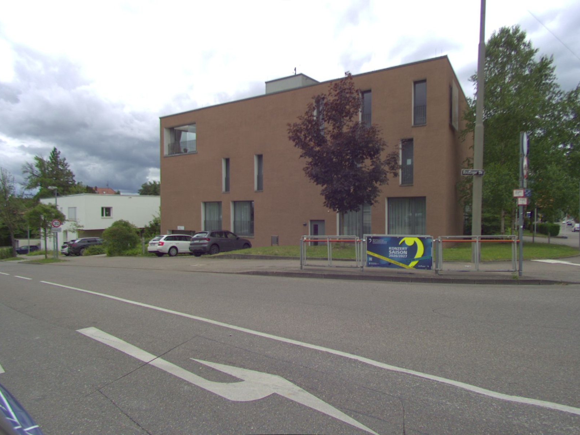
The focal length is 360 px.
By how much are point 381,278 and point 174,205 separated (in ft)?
78.9

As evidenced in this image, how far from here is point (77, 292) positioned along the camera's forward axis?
9.65 metres

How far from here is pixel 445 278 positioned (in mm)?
9428

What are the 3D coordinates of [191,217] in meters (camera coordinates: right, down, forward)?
(-8.04, -0.01, 29.44)

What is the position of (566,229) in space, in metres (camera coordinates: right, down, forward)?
(27.54, 1.13, 36.18)

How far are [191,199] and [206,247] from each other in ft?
31.9

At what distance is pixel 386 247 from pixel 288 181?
14.7 meters

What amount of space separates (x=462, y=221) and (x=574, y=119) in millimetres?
8310

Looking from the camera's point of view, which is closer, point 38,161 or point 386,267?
point 386,267

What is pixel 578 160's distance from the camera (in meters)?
18.2

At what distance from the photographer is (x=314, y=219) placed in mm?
23455

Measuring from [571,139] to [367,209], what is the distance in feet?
35.8

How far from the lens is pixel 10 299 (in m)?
8.85

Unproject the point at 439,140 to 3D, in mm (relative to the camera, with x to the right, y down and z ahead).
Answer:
(7960, -4013, 19325)

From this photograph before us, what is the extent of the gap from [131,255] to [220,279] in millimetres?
20679

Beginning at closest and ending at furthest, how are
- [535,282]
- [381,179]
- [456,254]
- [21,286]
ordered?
[535,282]
[21,286]
[456,254]
[381,179]

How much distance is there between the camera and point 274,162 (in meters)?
25.0

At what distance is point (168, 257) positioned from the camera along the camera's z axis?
960 inches

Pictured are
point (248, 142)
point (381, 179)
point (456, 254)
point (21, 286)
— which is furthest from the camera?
point (248, 142)

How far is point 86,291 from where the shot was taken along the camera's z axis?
983 cm

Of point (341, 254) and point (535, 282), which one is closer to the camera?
point (535, 282)

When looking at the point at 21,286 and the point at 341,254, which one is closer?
the point at 21,286

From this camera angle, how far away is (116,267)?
19394 millimetres
